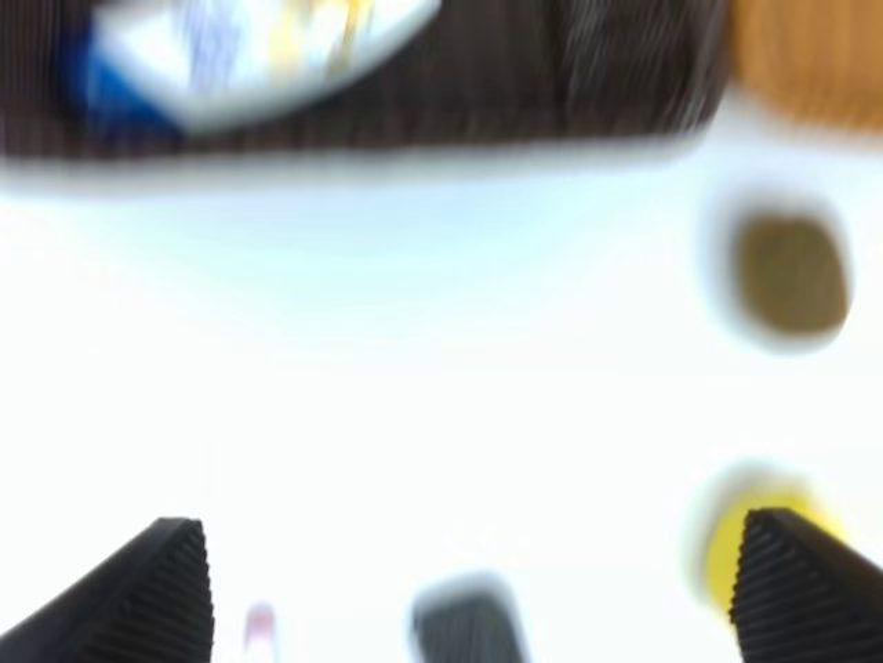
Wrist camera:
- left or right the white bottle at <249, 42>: Left
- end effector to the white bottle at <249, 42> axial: 10 inches
